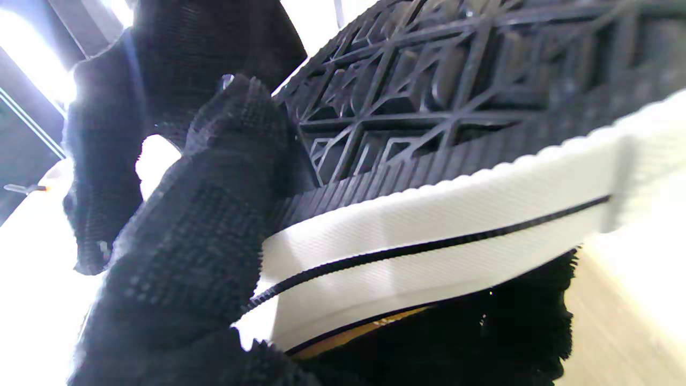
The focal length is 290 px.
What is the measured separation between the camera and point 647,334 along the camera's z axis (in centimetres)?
19.6

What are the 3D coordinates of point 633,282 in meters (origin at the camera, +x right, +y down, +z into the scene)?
(0.204, 0.053, 0.197)

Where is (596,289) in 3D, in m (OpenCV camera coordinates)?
(0.208, 0.068, 0.231)

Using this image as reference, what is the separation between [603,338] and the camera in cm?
23.6

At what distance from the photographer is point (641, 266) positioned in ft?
0.618

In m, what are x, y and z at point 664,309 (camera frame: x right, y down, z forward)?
(0.208, 0.066, 0.180)

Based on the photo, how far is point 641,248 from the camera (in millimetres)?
186

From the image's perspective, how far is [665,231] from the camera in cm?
16.7

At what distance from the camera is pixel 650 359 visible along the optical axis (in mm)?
199

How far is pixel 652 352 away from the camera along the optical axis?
0.196 meters

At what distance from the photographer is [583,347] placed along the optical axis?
262mm

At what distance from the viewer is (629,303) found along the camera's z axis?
204mm
